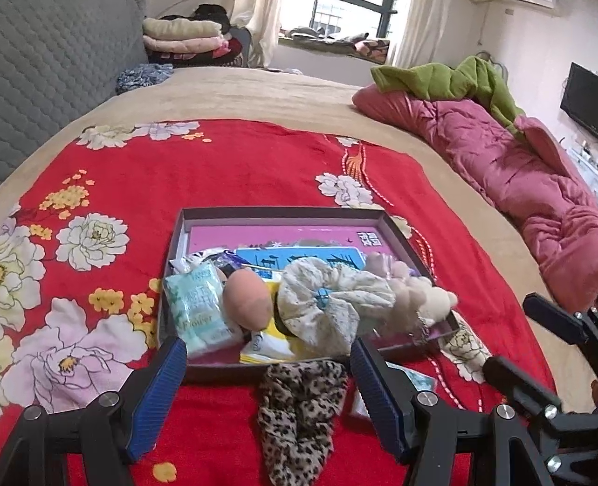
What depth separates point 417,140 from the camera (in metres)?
0.945

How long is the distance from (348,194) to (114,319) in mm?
415

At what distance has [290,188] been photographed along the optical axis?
1.564ft

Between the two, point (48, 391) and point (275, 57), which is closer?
point (48, 391)

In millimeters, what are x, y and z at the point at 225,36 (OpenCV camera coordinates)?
(-535, -1692, 1836)

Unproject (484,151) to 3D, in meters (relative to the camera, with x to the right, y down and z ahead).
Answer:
(0.607, -0.306, 0.762)

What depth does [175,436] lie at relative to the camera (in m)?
0.171

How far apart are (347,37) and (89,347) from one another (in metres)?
3.218

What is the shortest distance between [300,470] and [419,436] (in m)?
0.160

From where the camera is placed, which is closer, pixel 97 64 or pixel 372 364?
pixel 372 364

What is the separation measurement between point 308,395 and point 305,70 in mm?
2915

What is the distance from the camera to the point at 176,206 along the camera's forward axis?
387mm

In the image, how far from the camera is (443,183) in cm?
69.6

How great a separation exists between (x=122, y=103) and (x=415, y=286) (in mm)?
998

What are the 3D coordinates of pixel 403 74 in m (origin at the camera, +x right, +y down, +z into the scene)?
(0.400, -0.629, 0.891)

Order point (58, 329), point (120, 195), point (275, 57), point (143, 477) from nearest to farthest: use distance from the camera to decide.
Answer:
point (143, 477)
point (58, 329)
point (120, 195)
point (275, 57)

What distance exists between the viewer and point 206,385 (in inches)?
8.23

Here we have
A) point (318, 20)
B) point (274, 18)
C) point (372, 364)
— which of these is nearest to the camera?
point (372, 364)

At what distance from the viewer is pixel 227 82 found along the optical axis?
3.663 feet

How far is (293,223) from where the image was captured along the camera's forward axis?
0.408 meters

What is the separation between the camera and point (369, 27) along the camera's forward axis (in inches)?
111.54

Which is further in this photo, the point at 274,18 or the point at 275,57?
the point at 275,57

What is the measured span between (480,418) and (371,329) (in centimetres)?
20.2
